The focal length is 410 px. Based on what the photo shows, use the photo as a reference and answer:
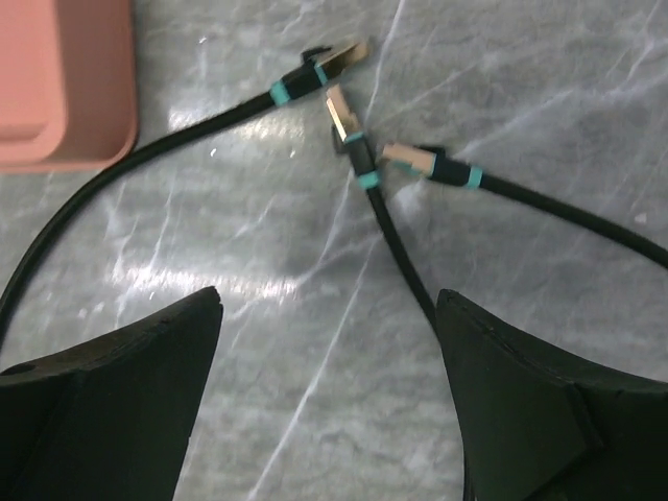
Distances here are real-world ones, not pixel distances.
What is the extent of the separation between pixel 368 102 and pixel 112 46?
0.107 m

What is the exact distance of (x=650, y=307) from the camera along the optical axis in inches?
7.31

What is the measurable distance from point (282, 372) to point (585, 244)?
15.6cm

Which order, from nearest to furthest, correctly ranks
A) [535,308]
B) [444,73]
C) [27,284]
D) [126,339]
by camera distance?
[126,339] < [444,73] < [535,308] < [27,284]

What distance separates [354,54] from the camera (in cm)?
16.4

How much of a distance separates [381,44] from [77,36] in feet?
0.376

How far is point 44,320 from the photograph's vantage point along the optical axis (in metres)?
0.217

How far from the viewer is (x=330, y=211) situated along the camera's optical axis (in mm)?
187

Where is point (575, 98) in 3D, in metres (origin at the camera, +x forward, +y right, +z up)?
(0.166, 0.095, 0.061)

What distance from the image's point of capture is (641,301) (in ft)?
0.607

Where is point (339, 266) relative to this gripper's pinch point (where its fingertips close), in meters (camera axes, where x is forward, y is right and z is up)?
(0.045, 0.004, 0.010)

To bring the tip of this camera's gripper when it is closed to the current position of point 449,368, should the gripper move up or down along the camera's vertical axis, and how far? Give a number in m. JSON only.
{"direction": "down", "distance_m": 0.022}

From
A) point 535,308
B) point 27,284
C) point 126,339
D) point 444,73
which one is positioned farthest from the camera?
point 27,284

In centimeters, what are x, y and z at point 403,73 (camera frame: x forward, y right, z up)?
(17.0, 2.5, 7.2)

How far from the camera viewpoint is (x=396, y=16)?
0.539 ft

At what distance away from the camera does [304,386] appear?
0.697 feet

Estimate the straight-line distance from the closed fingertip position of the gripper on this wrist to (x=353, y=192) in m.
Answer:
0.057

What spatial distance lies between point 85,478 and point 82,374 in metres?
0.021

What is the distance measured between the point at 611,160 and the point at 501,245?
5.6 centimetres

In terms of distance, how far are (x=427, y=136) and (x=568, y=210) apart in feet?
0.225

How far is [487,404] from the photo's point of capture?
0.100 meters

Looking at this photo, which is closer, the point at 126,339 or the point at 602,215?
the point at 126,339

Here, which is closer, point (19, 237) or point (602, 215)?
point (602, 215)

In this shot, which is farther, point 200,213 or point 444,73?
point 200,213

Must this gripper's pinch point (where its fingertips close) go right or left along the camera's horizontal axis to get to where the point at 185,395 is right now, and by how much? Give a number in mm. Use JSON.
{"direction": "left", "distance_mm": 40}

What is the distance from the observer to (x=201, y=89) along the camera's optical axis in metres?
0.179

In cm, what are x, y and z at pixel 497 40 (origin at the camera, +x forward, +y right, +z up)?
(16.3, 6.2, 8.3)
